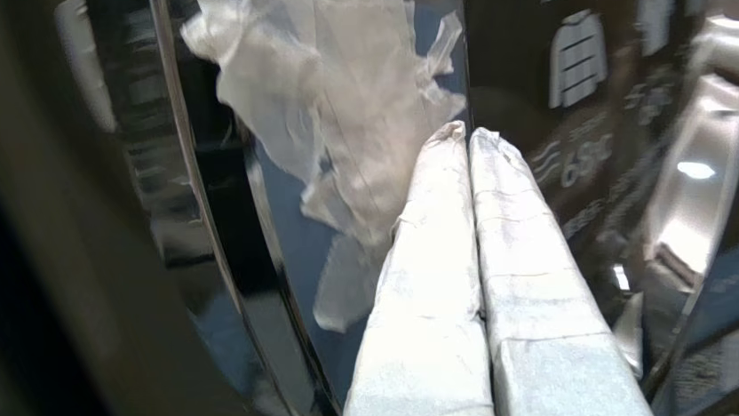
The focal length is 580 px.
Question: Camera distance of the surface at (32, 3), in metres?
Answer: 0.325

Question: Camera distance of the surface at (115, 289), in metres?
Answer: 0.422

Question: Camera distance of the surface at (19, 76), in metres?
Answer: 0.349

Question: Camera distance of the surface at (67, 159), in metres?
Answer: 0.381

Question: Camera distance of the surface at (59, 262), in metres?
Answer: 0.416

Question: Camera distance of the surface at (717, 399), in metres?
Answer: 0.653

